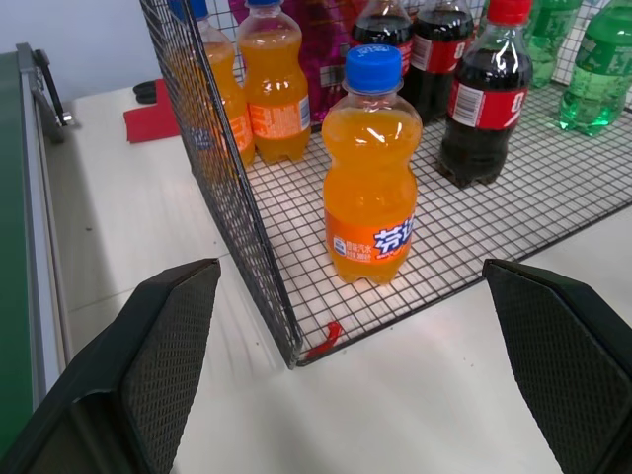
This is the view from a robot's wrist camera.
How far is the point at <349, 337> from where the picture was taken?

approximately 27.2 cm

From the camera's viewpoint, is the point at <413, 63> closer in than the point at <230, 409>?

no

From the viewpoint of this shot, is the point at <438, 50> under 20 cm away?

no

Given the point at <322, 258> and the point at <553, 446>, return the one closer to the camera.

the point at <553, 446>

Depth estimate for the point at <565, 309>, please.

approximately 7.2 cm

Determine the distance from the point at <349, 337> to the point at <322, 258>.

approximately 7.9 cm

